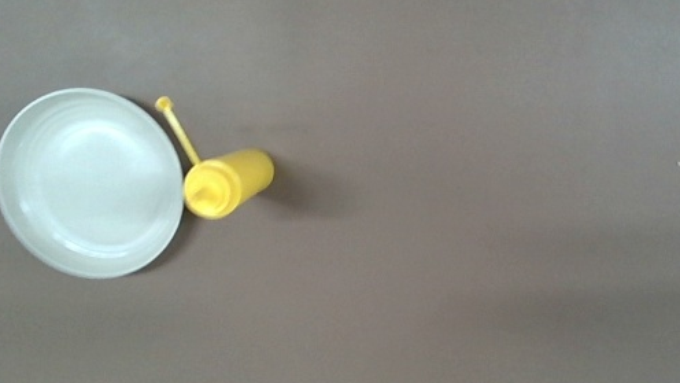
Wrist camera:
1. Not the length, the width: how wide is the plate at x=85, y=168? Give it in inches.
7.8
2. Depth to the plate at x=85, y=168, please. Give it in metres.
0.568
